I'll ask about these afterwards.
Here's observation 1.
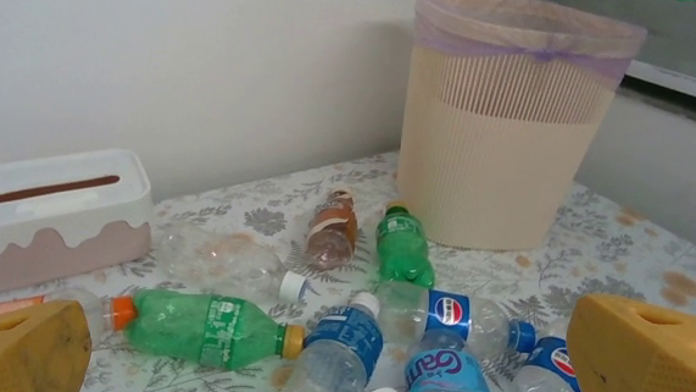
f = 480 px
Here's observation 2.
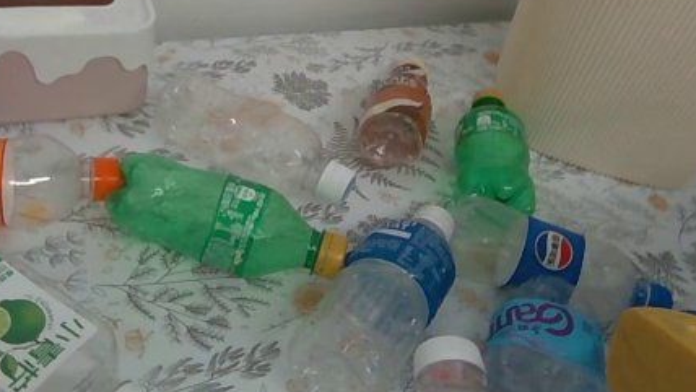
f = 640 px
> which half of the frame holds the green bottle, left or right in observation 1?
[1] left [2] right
[1] left
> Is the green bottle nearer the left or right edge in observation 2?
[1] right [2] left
[2] left
